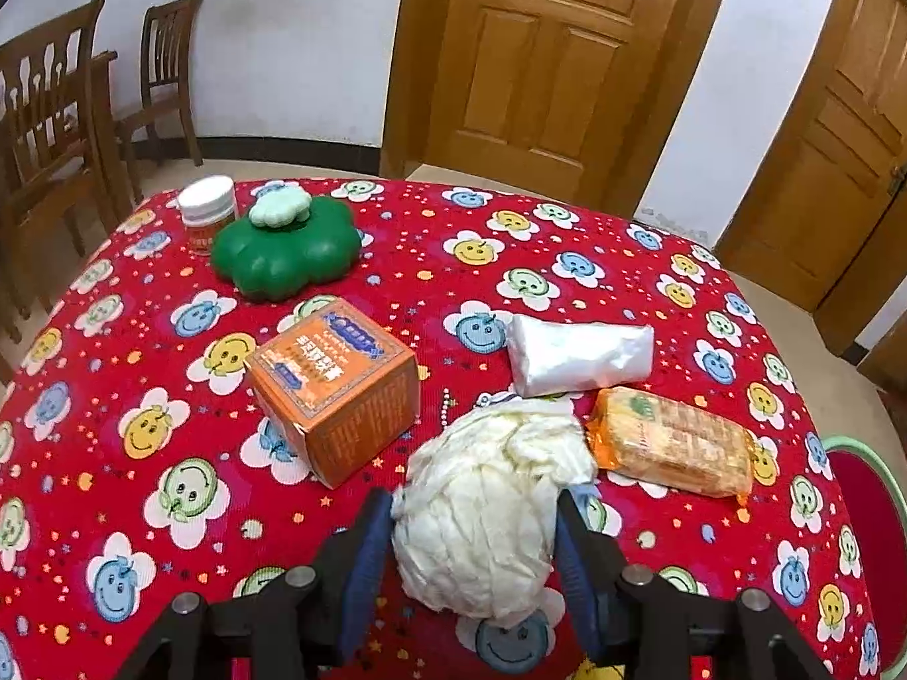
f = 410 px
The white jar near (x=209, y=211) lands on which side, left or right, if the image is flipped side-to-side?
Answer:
right
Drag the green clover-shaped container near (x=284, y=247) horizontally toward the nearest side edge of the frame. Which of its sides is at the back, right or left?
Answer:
right
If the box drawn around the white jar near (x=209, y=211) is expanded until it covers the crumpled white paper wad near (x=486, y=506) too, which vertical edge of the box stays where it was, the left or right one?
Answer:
left
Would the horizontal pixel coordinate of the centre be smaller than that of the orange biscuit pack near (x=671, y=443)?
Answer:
yes
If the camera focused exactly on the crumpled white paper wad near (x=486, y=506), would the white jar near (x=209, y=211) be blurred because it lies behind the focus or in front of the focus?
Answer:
behind the focus
